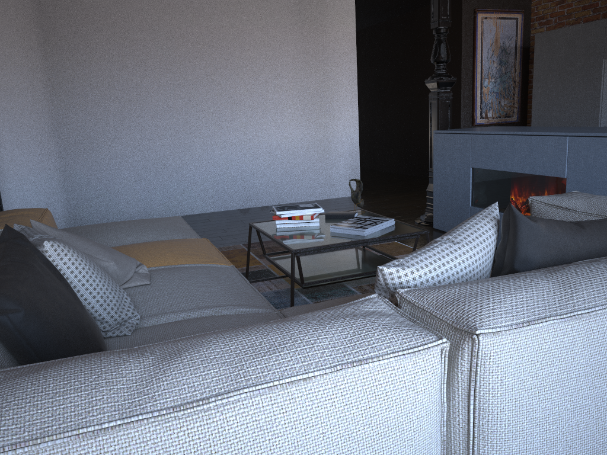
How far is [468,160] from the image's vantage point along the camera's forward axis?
398 centimetres

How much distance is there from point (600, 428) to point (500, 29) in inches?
270

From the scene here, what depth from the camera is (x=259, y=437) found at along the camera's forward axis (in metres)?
0.77

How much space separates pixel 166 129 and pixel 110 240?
2.87 metres

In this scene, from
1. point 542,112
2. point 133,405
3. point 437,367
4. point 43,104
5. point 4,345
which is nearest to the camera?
point 133,405

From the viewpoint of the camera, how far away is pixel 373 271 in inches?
107

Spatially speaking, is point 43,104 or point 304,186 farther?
point 304,186

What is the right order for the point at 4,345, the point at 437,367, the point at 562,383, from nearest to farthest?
the point at 437,367, the point at 562,383, the point at 4,345

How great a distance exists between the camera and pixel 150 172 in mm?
5649

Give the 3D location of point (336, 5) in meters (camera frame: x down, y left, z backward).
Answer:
(-2.59, -0.38, -6.05)

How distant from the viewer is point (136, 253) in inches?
99.7

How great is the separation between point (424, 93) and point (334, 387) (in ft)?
24.2

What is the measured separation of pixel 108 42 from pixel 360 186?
3487 millimetres

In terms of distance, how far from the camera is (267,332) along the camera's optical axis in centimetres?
91

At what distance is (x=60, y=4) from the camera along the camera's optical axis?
506cm

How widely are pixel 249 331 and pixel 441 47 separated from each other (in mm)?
4139

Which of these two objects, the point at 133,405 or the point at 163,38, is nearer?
the point at 133,405

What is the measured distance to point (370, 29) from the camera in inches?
348

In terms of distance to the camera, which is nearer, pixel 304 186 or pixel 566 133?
pixel 566 133

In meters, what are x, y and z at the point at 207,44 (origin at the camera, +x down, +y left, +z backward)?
(-1.99, 1.02, -5.62)

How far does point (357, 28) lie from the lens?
8968 millimetres

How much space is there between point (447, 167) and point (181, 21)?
10.5 feet

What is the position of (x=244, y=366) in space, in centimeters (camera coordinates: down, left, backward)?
(21, 9, -82)
